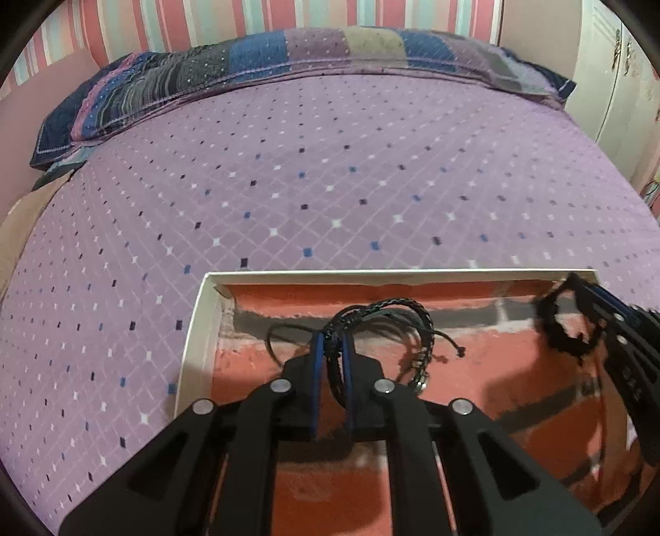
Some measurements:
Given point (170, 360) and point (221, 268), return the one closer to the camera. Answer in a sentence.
It's point (170, 360).
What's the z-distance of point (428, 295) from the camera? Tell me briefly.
Looks like 0.164 m.
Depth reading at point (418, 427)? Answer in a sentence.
I'd estimate 0.054 m.
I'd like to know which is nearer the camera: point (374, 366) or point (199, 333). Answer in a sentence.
The nearer one is point (374, 366).
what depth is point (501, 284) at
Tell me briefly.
Somewhere near 0.157 m.
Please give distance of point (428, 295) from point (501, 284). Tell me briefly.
About 0.060 m apart.
